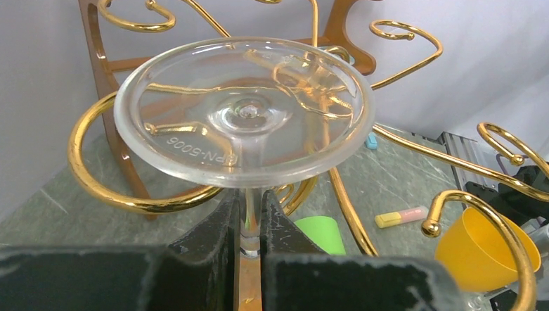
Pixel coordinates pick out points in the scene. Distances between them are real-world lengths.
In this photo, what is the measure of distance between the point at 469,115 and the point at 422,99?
0.415 feet

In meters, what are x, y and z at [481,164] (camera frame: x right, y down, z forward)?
(0.501, 0.022, 0.736)

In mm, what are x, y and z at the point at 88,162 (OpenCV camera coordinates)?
(-306, 11, 490)

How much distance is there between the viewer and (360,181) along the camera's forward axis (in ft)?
1.970

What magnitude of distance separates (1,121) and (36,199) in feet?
0.408

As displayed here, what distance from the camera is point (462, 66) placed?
27.31 inches

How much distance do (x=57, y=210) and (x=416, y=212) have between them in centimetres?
58.1

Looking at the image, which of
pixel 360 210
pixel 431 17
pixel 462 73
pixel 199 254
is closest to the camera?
pixel 199 254

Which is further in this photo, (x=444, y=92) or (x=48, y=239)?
(x=444, y=92)

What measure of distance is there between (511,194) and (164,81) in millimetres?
604

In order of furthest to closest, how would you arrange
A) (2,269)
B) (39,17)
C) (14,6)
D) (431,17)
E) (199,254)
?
(431,17) > (39,17) > (14,6) > (199,254) > (2,269)

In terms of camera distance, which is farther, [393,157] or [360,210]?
[393,157]

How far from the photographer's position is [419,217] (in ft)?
1.806

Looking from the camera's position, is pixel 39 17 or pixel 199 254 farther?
pixel 39 17

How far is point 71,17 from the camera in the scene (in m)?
0.410

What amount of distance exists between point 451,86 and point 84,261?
2.767ft

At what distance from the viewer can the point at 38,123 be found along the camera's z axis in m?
0.408

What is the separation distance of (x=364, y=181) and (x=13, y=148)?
56.4 cm

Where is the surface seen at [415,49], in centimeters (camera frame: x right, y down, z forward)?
(31.7, -23.9, 69.1)

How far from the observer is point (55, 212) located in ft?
1.361

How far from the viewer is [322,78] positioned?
0.152 meters

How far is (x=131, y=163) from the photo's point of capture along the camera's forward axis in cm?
45.9

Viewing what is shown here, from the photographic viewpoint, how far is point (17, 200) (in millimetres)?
406
